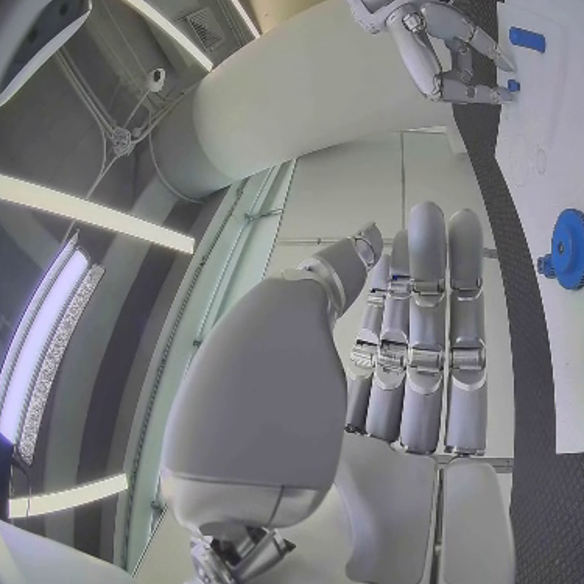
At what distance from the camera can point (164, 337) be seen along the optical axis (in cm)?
136.4

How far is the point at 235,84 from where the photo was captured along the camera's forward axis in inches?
43.95

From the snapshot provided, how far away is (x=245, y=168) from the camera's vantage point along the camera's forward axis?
1709 mm

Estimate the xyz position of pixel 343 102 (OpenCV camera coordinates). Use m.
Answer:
(0.276, -0.932, 1.083)

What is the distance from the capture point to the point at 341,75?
95.3 centimetres

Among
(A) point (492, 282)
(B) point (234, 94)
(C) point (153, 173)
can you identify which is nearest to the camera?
(A) point (492, 282)

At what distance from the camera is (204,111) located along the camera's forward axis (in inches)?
50.71

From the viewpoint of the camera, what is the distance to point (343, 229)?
4.232 ft

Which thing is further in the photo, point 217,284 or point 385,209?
point 217,284

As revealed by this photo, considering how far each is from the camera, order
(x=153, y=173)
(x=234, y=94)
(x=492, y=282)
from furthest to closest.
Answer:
(x=153, y=173)
(x=234, y=94)
(x=492, y=282)

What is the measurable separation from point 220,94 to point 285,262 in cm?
102.9

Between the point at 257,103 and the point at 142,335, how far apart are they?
1.538m

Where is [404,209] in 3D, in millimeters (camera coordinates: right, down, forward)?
(670, -418, 1143)

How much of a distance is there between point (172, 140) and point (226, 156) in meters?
0.497

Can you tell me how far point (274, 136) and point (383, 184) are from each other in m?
0.822

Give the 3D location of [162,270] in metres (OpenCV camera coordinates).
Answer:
(-1.063, -0.154, 1.592)

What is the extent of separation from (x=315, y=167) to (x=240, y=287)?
40.51 inches

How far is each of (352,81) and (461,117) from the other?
85.1 cm

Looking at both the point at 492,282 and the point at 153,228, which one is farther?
the point at 153,228

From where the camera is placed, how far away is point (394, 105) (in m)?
0.987

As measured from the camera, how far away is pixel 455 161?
1.114m

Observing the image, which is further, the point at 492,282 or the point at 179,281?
the point at 179,281

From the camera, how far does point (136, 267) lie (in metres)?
1.438
